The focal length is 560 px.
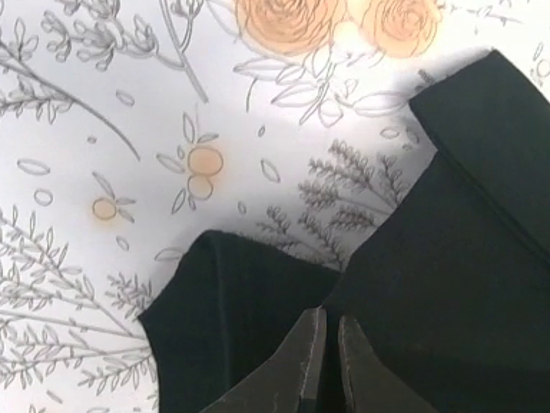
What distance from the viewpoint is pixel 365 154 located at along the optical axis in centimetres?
21.3

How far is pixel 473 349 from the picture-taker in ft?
0.621

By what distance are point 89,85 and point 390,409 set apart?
171 mm

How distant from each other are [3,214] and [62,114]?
1.77 inches

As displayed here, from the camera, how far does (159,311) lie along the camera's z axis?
0.223m

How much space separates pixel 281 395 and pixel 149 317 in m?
0.144

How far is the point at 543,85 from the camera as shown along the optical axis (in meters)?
0.205

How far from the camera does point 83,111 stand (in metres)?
0.213

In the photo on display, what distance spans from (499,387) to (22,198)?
0.189 meters

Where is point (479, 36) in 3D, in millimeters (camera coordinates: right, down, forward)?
(74, -62, 203)

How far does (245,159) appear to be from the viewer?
0.703 ft

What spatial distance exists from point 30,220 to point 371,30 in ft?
0.474

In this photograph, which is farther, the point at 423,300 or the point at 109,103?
the point at 109,103

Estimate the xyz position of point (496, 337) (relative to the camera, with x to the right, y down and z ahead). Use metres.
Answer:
(0.079, 0.047, 0.191)

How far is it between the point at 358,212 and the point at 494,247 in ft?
0.173

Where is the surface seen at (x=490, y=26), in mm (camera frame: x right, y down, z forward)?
(78, -65, 202)

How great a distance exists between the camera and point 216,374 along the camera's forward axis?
208 mm

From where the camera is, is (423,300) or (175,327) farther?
(175,327)

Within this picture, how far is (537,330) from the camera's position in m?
0.192

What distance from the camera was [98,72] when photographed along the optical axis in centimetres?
21.0

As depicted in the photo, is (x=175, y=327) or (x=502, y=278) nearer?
(x=502, y=278)
